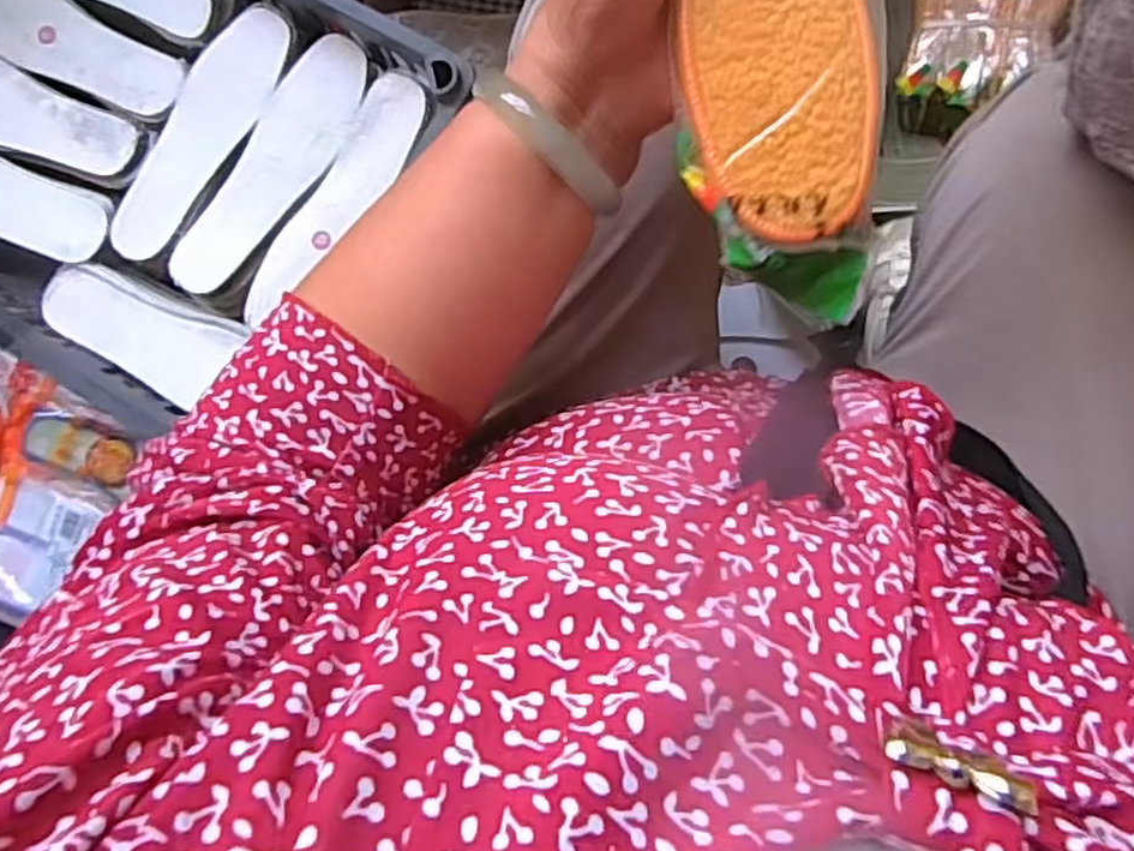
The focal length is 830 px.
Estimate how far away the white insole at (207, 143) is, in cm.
66.3
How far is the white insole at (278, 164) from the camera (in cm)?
65.0
